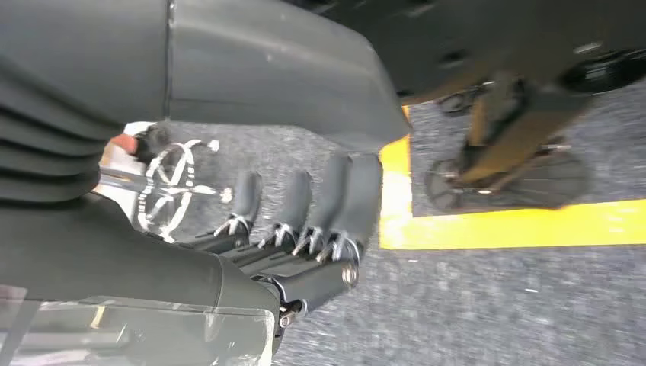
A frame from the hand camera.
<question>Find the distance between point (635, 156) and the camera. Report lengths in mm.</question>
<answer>approximately 484 millimetres</answer>
